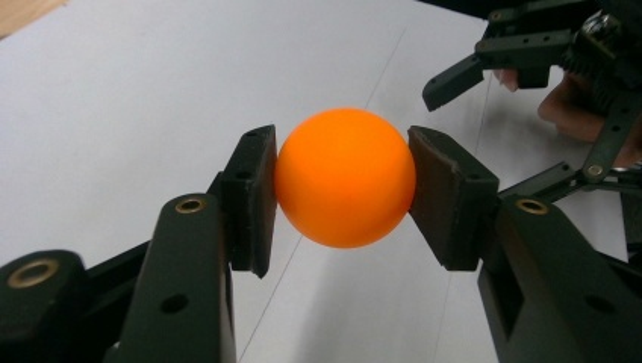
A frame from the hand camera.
Question: camera to the orange ball @ (345, 177) distance pls
No need to be exact.
Answer: 78 millimetres

Question: Which is farther from the spot the photo was taken from, pixel (314, 158) or pixel (268, 318)?
Answer: Pixel (268, 318)

Question: What's the length of the vector from pixel (239, 342) to the orange ball @ (345, 177)? No need to be exact.
Answer: 132 millimetres

Question: the camera and pixel (627, 129) more than 300 millimetres apart? True or false?
Answer: False

Question: Please report the distance between the lens and pixel (623, 182). No need to be exact.
Answer: 162 millimetres

Question: For my depth test, please say which of pixel (442, 170) and pixel (329, 88) is the farther object.
Answer: Pixel (329, 88)

Question: Estimate depth: pixel (239, 342). No need to be exact.
Answer: 168 millimetres

